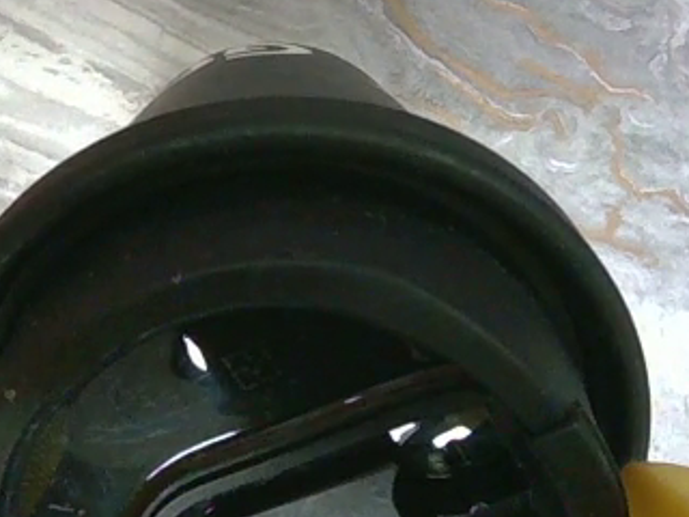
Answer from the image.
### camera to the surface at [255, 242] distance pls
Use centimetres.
approx. 8.0 centimetres

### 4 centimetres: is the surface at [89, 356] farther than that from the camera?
yep

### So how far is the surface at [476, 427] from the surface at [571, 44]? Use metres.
approx. 0.134 metres

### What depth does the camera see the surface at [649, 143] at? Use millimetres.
approx. 210 millimetres

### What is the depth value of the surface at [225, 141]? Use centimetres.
approx. 8.6 centimetres

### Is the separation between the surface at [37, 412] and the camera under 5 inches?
yep

